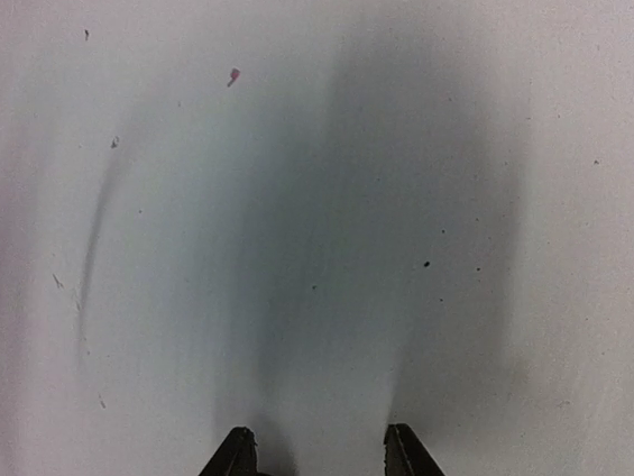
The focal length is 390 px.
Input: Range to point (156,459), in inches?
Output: 4.6 in
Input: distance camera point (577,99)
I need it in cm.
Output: 8.6 cm
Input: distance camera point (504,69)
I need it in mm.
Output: 93 mm
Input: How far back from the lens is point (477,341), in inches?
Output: 3.6 in
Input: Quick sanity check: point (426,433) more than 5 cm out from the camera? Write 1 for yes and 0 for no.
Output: 1
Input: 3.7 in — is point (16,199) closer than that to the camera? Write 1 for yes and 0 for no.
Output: 0
